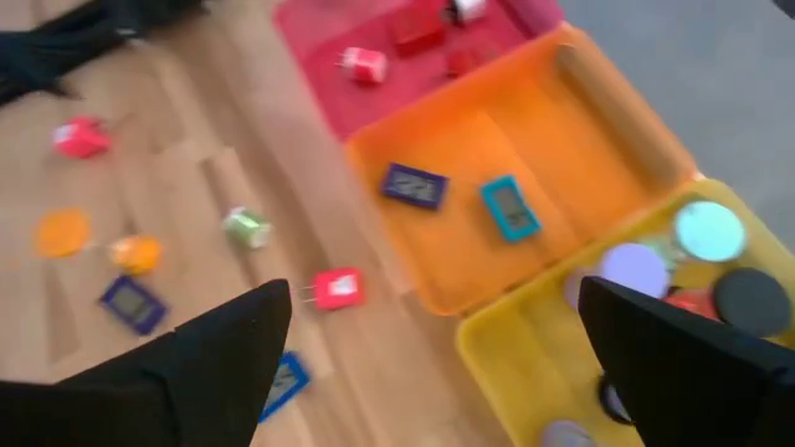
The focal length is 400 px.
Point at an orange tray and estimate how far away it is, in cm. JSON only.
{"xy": [544, 119], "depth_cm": 42.7}
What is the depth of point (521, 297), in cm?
37.8
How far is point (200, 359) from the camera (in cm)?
6.6
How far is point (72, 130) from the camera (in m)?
0.451
